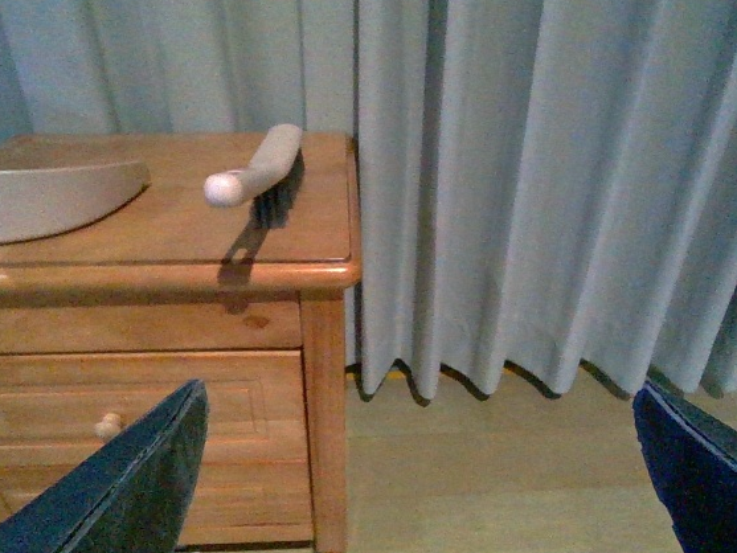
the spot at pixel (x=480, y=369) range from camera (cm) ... 102
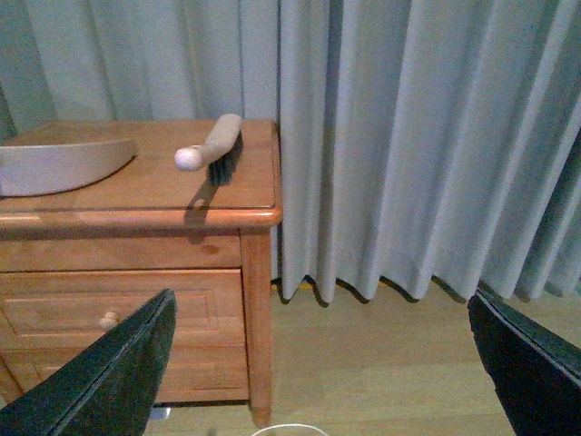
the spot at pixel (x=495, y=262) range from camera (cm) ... 104
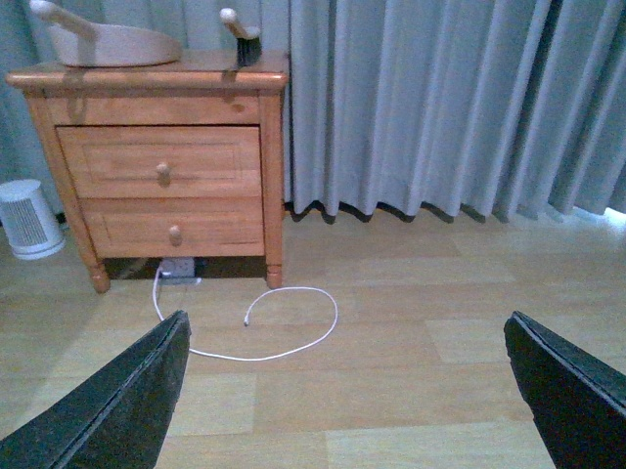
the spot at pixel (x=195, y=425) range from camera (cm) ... 66
